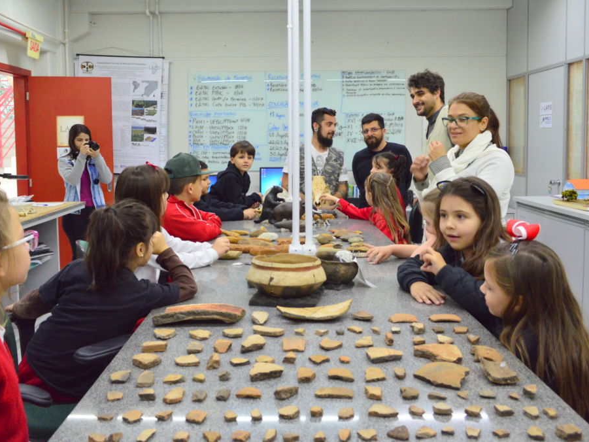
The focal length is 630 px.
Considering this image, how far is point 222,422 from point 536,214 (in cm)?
342

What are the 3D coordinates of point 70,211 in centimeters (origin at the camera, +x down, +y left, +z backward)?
(-6, 148, -415)

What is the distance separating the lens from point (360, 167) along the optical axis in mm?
4441

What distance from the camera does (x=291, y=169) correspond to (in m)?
2.19

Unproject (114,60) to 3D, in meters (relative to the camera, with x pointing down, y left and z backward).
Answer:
(-1.68, 1.89, -6.56)

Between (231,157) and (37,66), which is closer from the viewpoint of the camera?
(231,157)

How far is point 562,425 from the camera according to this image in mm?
990

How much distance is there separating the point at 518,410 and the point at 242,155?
325 cm

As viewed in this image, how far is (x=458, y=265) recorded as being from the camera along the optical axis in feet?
6.45

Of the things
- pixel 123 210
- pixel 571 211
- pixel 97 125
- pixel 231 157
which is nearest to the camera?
pixel 123 210

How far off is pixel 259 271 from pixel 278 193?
1880mm

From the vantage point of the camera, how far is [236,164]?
166 inches

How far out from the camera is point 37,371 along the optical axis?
5.67 feet

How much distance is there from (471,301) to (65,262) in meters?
4.79

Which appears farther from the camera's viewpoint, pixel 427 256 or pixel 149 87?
pixel 149 87

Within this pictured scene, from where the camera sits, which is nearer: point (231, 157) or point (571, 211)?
point (571, 211)

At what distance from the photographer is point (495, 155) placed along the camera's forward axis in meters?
2.56

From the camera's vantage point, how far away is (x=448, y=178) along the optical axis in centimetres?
260

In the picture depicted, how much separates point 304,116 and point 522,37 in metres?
4.84

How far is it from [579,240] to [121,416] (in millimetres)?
2982

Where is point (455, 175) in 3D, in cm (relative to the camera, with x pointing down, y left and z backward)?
(-19, -66, -261)

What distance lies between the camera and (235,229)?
324 centimetres

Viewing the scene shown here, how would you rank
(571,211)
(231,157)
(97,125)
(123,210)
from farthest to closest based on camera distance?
(97,125) > (231,157) > (571,211) > (123,210)
